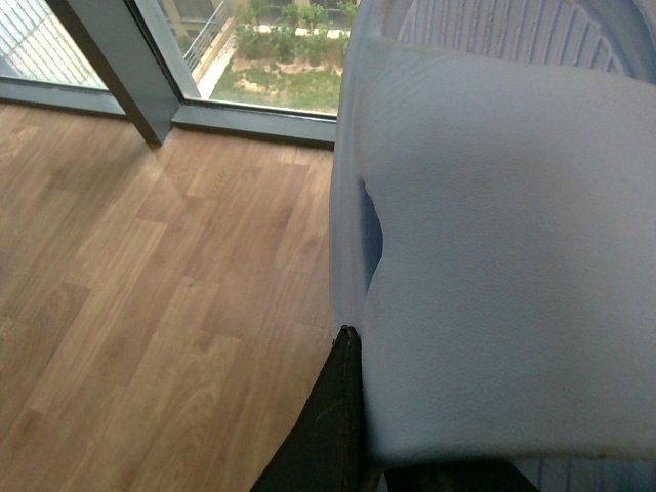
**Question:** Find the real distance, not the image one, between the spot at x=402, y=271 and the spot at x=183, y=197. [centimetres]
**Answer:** 102.8 centimetres

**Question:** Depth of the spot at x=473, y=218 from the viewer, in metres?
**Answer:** 0.069 metres

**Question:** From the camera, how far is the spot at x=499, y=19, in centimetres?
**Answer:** 13.0 centimetres

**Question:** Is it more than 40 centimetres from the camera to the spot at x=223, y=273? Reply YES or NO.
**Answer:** YES

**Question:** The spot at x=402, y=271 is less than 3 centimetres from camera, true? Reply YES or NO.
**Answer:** NO

